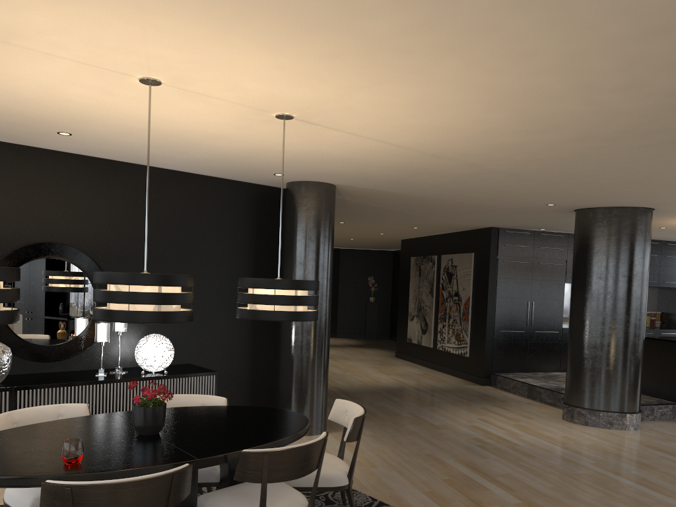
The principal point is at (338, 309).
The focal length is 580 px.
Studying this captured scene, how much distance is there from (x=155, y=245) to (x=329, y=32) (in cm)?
376

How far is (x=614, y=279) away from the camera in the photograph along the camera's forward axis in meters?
7.15

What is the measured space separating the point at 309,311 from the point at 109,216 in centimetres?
279

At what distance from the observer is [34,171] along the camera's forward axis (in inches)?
198

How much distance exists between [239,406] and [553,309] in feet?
25.6

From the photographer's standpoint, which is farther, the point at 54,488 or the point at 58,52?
the point at 58,52

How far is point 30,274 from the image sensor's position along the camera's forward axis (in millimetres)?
5048

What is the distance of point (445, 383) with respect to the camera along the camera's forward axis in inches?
401

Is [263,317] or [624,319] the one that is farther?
[624,319]

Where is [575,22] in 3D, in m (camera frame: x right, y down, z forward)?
(0.94, -1.14, 2.31)

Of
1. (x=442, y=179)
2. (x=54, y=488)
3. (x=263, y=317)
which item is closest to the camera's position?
(x=54, y=488)

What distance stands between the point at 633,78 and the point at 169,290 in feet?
8.55

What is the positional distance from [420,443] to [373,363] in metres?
6.16

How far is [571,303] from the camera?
756 centimetres

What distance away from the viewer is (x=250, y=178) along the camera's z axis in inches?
243

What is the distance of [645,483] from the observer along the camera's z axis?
17.0ft

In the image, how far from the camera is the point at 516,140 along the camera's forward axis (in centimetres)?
416

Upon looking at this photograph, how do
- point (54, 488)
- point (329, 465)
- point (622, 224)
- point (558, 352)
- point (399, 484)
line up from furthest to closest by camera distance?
point (558, 352), point (622, 224), point (399, 484), point (329, 465), point (54, 488)

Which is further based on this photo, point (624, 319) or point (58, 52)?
point (624, 319)

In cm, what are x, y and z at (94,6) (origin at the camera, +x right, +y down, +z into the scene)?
(-98, -122, 234)

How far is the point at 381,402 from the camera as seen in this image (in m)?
8.29

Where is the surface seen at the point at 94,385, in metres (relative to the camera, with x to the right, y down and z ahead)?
(-2.04, 0.64, 4.88)

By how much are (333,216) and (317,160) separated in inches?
51.2
